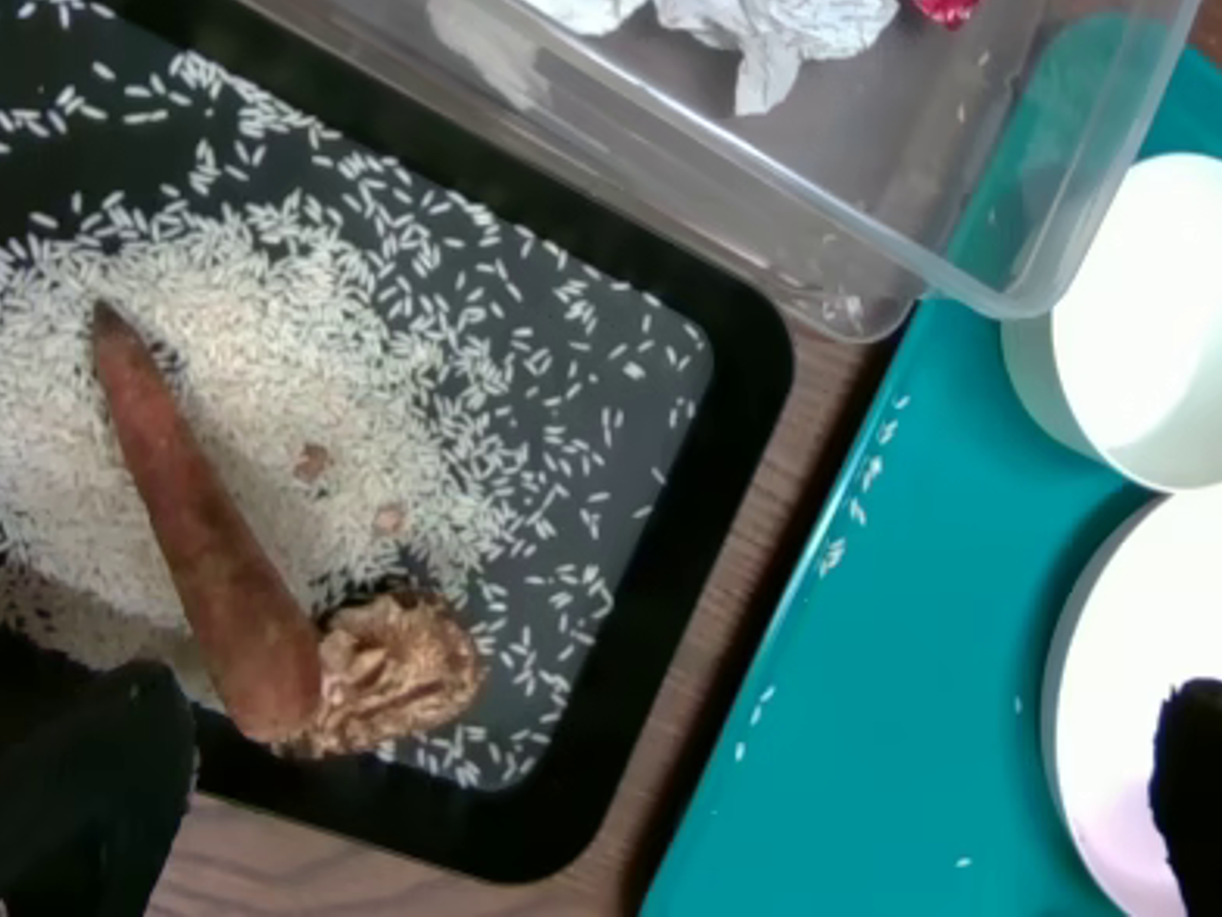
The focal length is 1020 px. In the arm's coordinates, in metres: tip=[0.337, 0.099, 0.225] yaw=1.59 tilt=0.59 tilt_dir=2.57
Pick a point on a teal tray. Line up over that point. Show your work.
Teal tray: pixel (871, 809)
Going straight down, the gripper lands at: (412, 481)
Error right in the picture ≈ 0.163 m
Error up in the picture ≈ -0.124 m
Picture right, in the arm's axes = (cos(yaw), sin(yaw)) = (cos(1.59), sin(1.59)) = (-0.019, 1.000)
Picture up, in the arm's axes = (-sin(yaw), cos(yaw)) = (-1.000, -0.019)
Move = error right × picture right + error up × picture up = 0.163 × (-0.019, 1.000) + (-0.124) × (-1.000, -0.019) = (0.121, 0.165) m
Goal = tip + move = (0.337, 0.099) + (0.121, 0.165) = (0.458, 0.264) m
Length of the move = √(0.121² + 0.165²) = 0.205 m
Lined up already (within 0.02 m)? 0.205 ≥ 0.02, so no
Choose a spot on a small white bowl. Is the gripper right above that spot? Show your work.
Small white bowl: pixel (1161, 366)
Going straight down, the gripper lands at: (412, 481)
Error right in the picture ≈ 0.289 m
Error up in the picture ≈ 0.038 m
Picture right, in the arm's axes = (cos(yaw), sin(yaw)) = (cos(1.59), sin(1.59)) = (-0.019, 1.000)
Picture up, in the arm's axes = (-sin(yaw), cos(yaw)) = (-1.000, -0.019)
Move = error right × picture right + error up × picture up = 0.289 × (-0.019, 1.000) + 0.038 × (-1.000, -0.019) = (-0.043, 0.288) m
Goal = tip + move = (0.337, 0.099) + (-0.043, 0.288) = (0.294, 0.387) m
Length of the move = √((-0.043)² + 0.288²) = 0.291 m
Lined up (within 0.02 m)? 0.291 ≥ 0.02, so no
